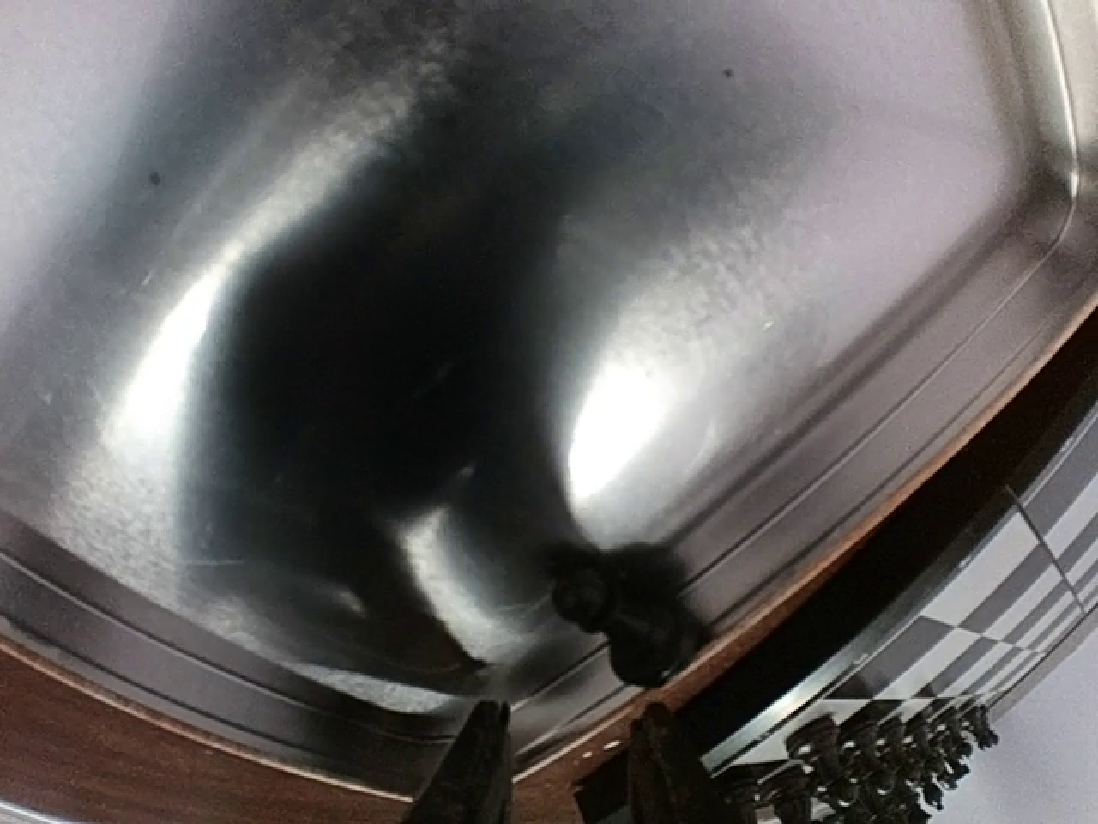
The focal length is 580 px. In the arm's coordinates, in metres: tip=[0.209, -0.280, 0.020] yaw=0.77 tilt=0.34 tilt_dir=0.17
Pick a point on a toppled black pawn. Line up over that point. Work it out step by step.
Toppled black pawn: at (654, 636)
Where the gripper would land: (559, 693)
Error right in the picture ≈ 0.015 m
Error up in the picture ≈ 0.020 m
Picture right, in the arm's axes = (cos(yaw), sin(yaw)) = (cos(0.77), sin(0.77)) = (0.718, 0.696)
Picture up, in the arm's axes = (-sin(yaw), cos(yaw)) = (-0.696, 0.718)
Move = error right * picture right + error up * picture up = 0.015 * (0.718, 0.696) + 0.020 * (-0.696, 0.718) = (-0.003, 0.025) m
Goal = tip + move = (0.209, -0.280) + (-0.003, 0.025) = (0.206, -0.255) m
Length of the move = sqrt((-0.003)^2 + 0.025^2) = 0.025 m
Lined up before the move (within 0.02 m)? 0.025 >= 0.02, so no
